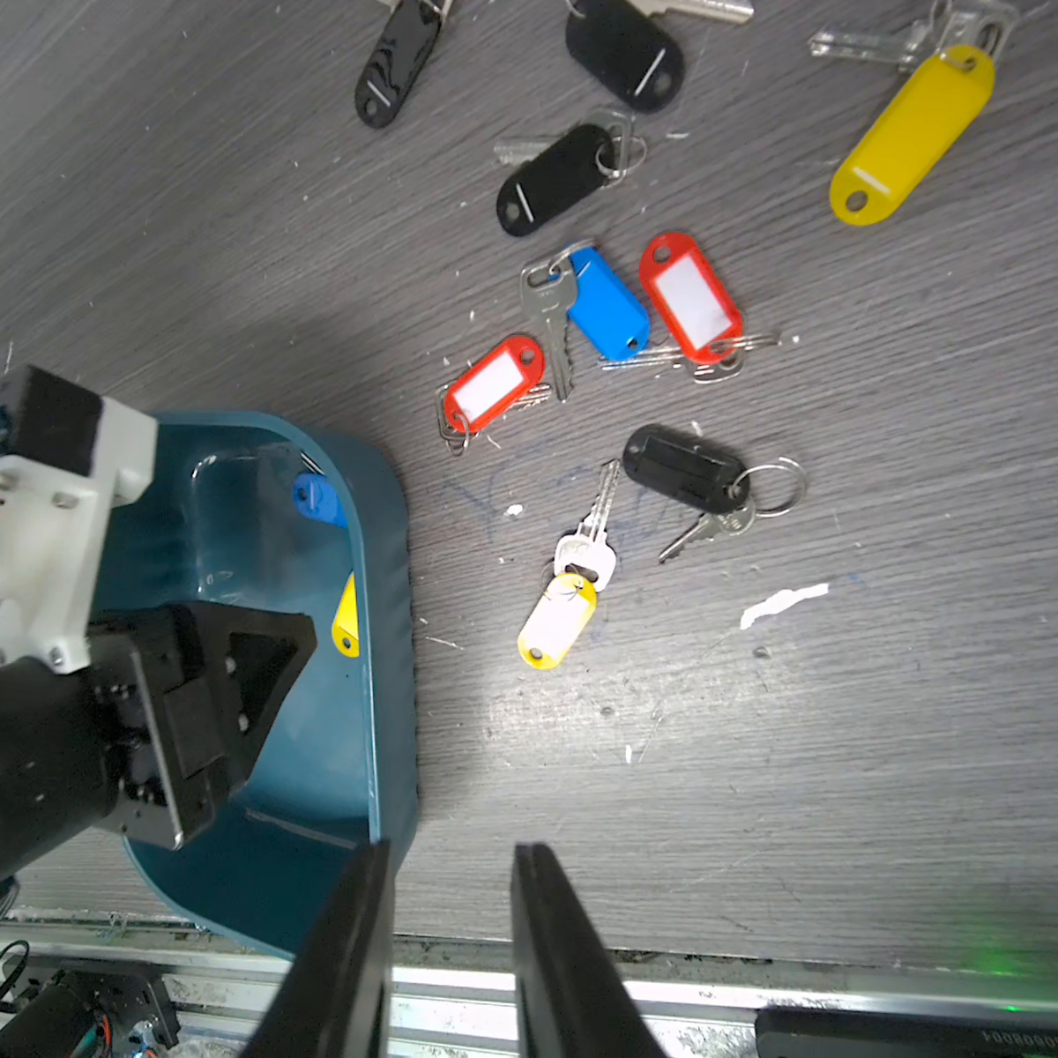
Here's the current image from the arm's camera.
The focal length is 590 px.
**Question:** How wide does the yellow tag at (937, 104) measure? No need to be exact.
**Answer:** about 2cm

**Question:** What's the z-distance of the blue tag at (608, 310) from the camera? No need to be exact.
**Answer:** about 23cm

**Question:** Compute the depth of the red-tagged key at (702, 317) in camera coordinates. No need to be exact.
**Answer:** about 22cm

